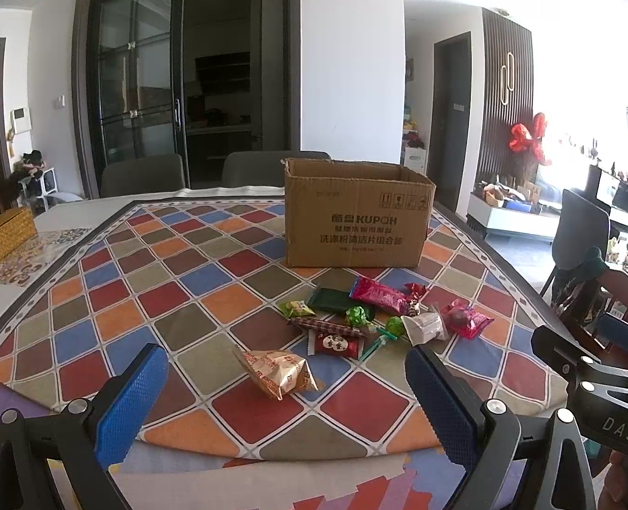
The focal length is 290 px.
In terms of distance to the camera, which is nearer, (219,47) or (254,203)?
(254,203)

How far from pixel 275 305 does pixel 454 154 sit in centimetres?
344.3

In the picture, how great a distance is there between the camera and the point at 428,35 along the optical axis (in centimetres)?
276.5

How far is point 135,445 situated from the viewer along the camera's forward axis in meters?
0.178

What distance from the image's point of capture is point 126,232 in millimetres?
575

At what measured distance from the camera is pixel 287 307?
1.173 feet

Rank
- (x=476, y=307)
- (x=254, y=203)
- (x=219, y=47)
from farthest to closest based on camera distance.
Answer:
(x=219, y=47) → (x=254, y=203) → (x=476, y=307)

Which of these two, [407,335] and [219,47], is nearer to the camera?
[407,335]

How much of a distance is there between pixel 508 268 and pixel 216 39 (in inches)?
153.24

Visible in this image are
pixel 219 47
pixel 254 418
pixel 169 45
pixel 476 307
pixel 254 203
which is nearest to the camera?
pixel 254 418

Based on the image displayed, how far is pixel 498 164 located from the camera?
2.320 meters

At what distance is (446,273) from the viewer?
0.473 m

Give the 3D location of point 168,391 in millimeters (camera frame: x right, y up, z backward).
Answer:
(-146, -139, -242)

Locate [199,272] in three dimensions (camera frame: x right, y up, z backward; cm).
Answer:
(-18.6, -2.8, -44.3)

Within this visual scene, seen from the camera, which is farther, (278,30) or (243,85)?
(243,85)

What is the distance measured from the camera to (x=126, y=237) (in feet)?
1.800

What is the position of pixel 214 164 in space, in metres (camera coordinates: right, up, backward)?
(-1.228, 1.150, -3.334)

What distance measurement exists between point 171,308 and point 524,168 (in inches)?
122.54

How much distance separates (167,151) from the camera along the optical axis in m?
1.617

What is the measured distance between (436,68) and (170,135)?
320.4cm

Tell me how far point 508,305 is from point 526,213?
2.484 metres

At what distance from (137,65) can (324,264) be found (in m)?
1.888

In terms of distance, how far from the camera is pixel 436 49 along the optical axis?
2.695 metres
